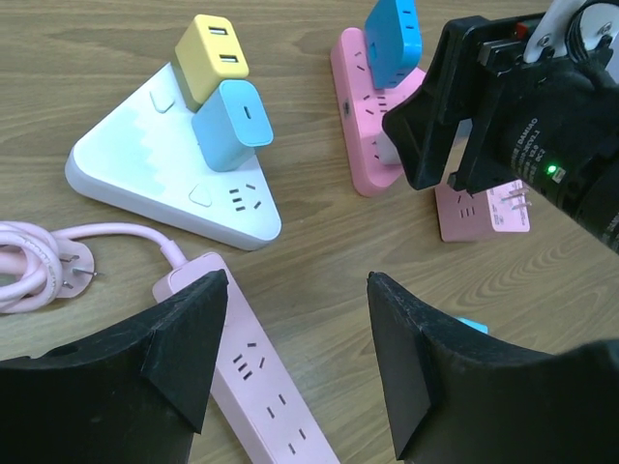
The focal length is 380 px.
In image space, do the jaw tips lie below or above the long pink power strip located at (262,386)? above
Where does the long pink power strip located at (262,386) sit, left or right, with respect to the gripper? left
